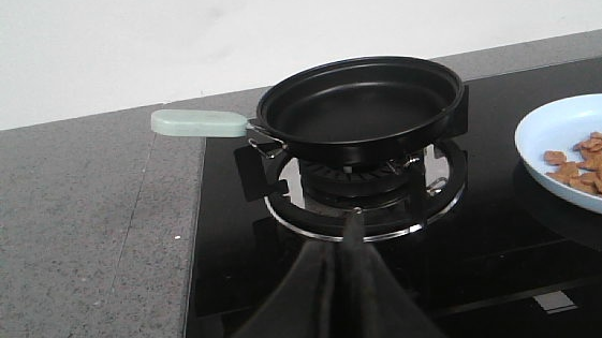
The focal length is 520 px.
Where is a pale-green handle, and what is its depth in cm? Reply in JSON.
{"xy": [167, 121], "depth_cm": 34.5}
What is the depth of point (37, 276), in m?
0.41
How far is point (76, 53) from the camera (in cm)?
63.2
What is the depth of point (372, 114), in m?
0.46
